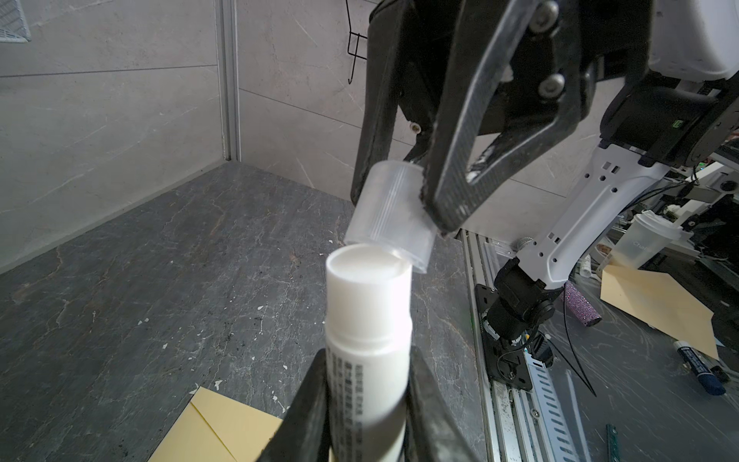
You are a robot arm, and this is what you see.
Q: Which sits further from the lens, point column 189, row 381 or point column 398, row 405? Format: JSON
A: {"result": "point column 189, row 381"}
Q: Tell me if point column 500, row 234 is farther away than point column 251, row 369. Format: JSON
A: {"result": true}
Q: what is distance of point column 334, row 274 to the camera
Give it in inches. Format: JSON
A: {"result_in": 2.4}
